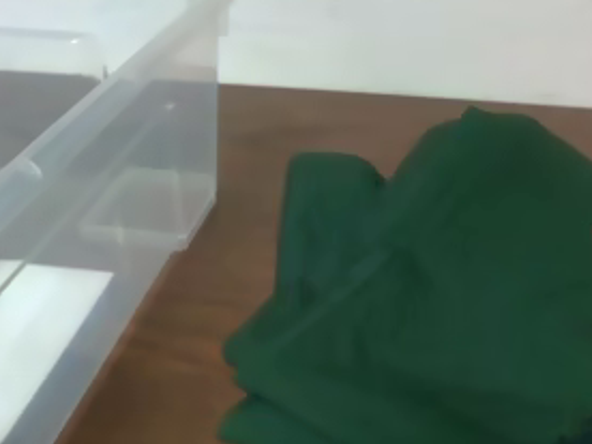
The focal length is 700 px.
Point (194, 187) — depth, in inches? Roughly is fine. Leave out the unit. 17
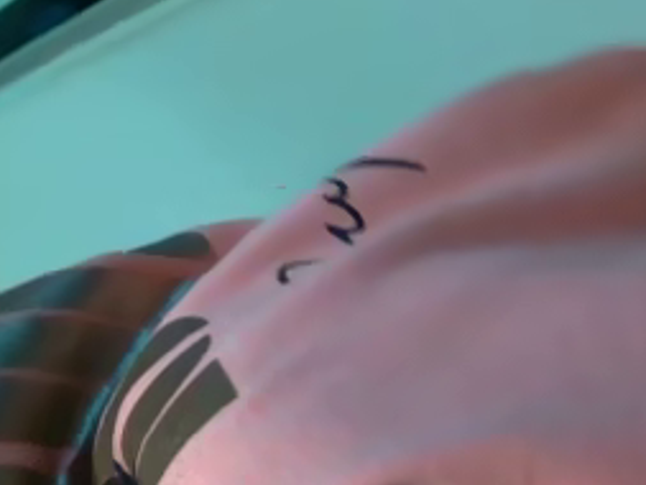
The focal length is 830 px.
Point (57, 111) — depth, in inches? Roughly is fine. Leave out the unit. 28
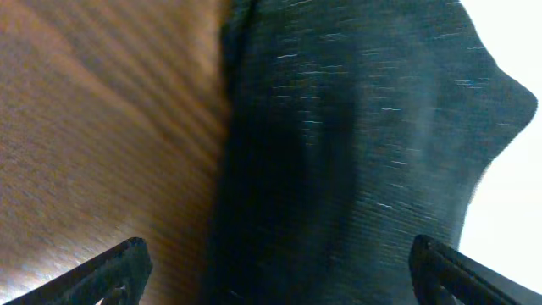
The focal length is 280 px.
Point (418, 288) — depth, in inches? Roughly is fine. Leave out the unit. 3
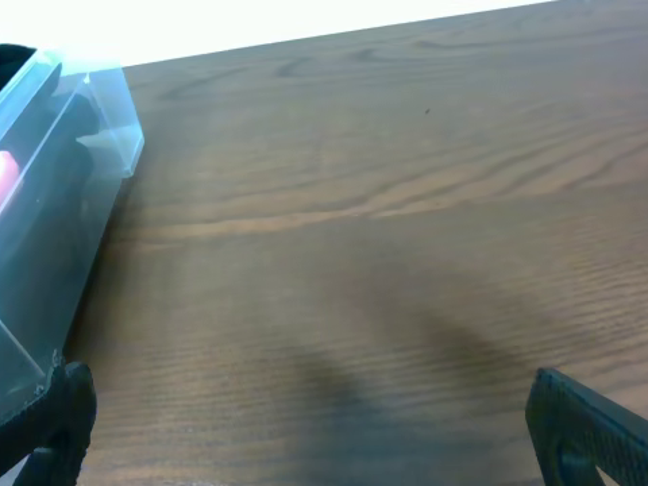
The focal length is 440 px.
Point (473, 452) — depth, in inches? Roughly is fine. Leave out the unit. 8
